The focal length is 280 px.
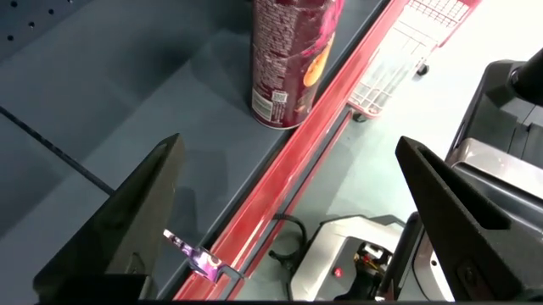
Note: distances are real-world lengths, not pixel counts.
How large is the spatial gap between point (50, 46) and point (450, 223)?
396 millimetres

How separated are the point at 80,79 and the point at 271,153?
0.21m

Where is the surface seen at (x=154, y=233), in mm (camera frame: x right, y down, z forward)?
(-38, 25, 94)

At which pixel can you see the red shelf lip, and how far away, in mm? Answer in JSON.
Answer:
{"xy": [281, 169], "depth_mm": 285}

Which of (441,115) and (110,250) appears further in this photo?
(441,115)

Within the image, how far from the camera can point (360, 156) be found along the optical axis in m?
1.29

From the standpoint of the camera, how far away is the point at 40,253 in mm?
225

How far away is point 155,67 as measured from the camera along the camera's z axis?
0.30 metres

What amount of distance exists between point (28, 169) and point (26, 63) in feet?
0.41

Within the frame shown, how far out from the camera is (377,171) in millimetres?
1270

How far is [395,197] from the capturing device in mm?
1239

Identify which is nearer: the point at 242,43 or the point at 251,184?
the point at 251,184

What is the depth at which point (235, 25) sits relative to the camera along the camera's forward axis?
0.34 metres

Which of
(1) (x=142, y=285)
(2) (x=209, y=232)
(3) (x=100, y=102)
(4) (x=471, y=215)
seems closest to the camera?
(1) (x=142, y=285)

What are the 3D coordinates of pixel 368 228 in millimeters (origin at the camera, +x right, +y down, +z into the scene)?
(355, 249, 999)

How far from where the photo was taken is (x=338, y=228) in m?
0.98

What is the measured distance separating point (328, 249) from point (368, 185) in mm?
423

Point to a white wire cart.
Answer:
(394, 59)

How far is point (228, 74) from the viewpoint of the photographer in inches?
12.14
